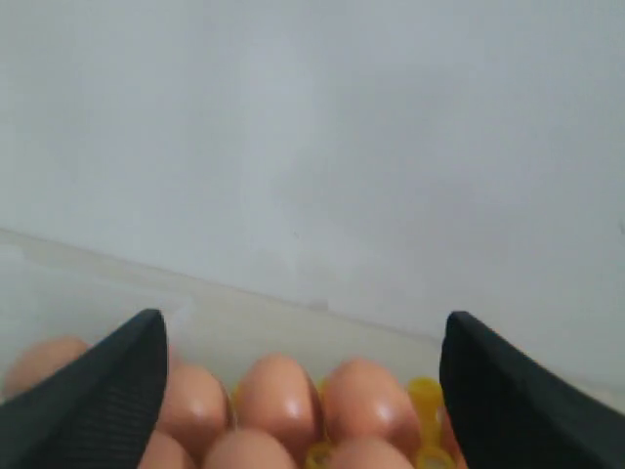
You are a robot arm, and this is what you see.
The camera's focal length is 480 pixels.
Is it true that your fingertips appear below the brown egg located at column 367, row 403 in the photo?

no

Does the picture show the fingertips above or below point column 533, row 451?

above

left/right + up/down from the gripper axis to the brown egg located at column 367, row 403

27 millimeters right / 82 millimeters down

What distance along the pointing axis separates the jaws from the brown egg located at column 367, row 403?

about 71 millimeters

